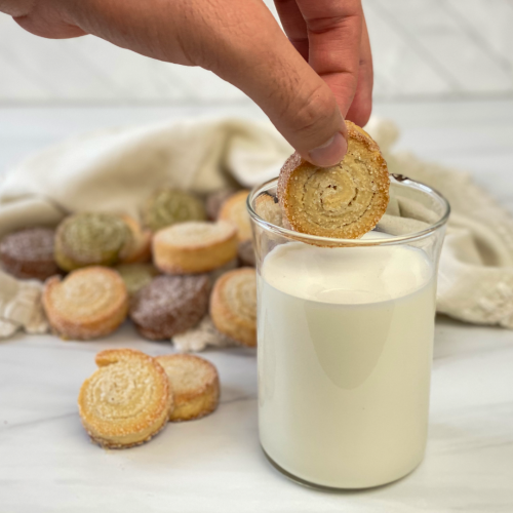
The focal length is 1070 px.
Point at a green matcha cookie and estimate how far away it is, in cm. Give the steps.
Position in the image: (90, 240)
Endpoints: (55, 249), (129, 230)
Span in the image = √((129 − 55)² + (249 − 230)²) = 76 px
True span ≈ 4.2 cm
Distance from the camera = focal length × true span / span in the image = 1070 × 4.2 / 76 = 59.1 cm
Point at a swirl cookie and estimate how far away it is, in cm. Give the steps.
Position in the image: (337, 191)
Endpoints: (284, 215), (386, 167)
Span in the image = √((386 − 284)² + (215 − 167)²) = 113 px
True span ≈ 4.1 cm
Distance from the camera = focal length × true span / span in the image = 1070 × 4.1 / 113 = 38.8 cm
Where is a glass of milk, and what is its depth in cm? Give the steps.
Position in the image: (347, 342)
Endpoints: (328, 486), (393, 179)
Span in the image = √((393 − 328)² + (486 − 179)²) = 314 px
True span ≈ 12.2 cm
Distance from the camera = focal length × true span / span in the image = 1070 × 12.2 / 314 = 41.6 cm
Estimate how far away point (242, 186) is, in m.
0.683
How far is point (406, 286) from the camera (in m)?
0.403
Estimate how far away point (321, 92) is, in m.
0.362
